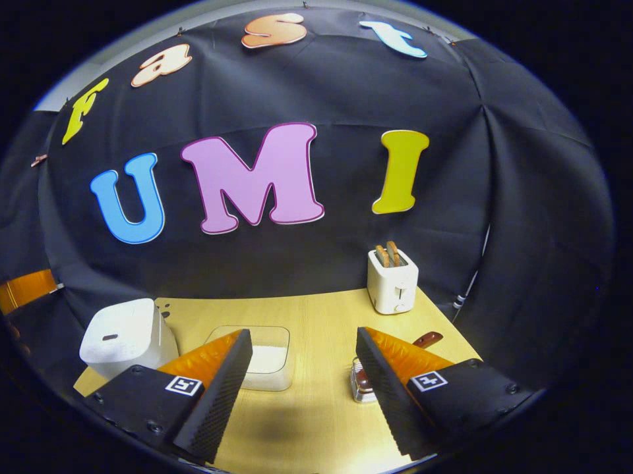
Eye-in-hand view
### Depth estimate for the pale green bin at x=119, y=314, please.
This image doesn't seem to have a pale green bin in it.

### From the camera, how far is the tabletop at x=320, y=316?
0.628 m

